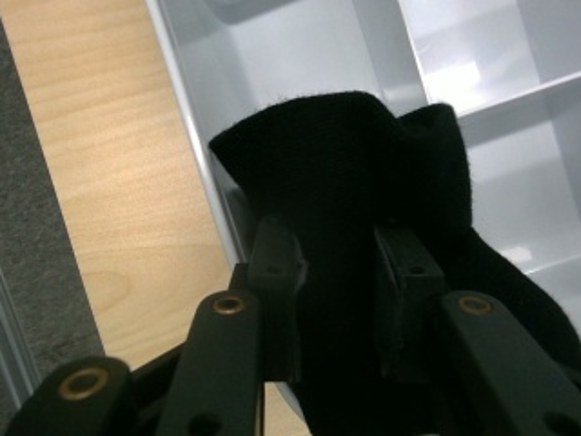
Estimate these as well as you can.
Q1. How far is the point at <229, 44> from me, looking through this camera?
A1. roughly 16.7 centimeters

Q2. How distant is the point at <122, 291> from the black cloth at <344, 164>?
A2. roughly 13.9 centimeters

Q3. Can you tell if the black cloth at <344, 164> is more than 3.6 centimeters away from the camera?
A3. yes

